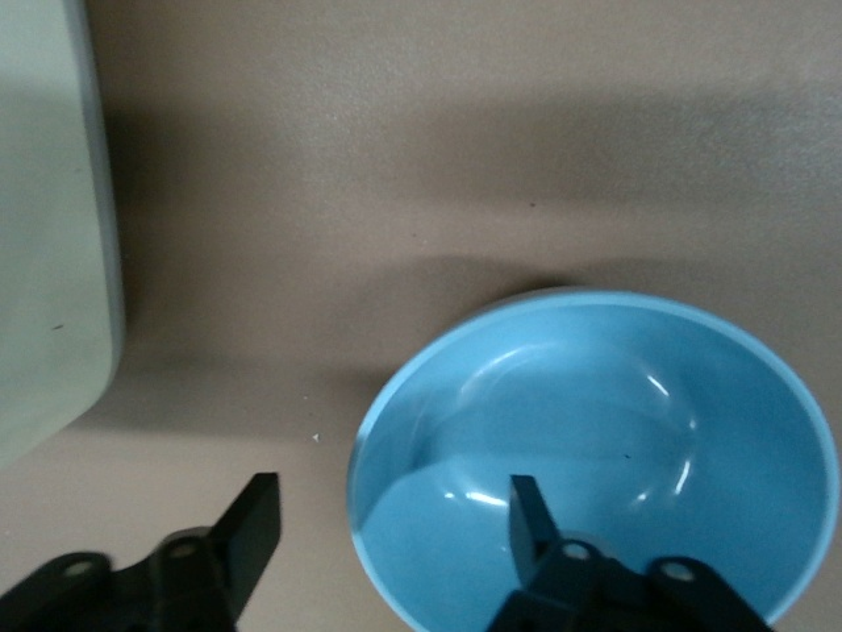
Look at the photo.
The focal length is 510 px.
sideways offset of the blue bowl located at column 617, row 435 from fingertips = Right 3in
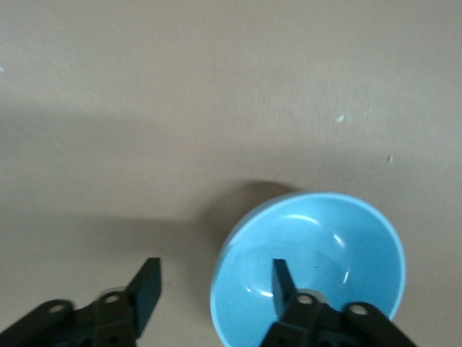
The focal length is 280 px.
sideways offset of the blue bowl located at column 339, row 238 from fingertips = Right 4in
